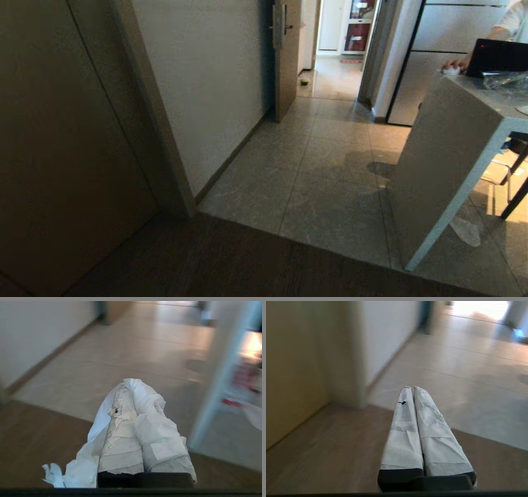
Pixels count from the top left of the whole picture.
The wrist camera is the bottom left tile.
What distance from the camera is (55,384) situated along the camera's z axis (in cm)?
134.6

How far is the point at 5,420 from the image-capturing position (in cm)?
108.7

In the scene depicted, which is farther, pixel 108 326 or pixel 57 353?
pixel 108 326

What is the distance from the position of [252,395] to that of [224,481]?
71.7 centimetres

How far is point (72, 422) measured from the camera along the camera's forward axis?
3.552ft

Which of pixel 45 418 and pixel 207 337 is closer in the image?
pixel 45 418

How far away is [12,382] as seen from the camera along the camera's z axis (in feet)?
4.079

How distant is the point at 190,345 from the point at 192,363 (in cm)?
33.8

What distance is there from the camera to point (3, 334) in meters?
1.094

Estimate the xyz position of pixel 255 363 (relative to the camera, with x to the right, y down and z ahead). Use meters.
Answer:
(0.821, -0.238, 1.217)

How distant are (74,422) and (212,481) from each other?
32.01 inches

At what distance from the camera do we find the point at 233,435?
1.040 meters

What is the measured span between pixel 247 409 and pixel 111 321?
5.691ft

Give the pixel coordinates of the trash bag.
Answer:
(81, 464)

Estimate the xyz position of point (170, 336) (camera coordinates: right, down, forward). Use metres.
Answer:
(0.421, -0.686, 1.955)

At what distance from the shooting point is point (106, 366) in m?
1.534

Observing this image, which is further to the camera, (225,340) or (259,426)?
(259,426)

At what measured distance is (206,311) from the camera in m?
2.282
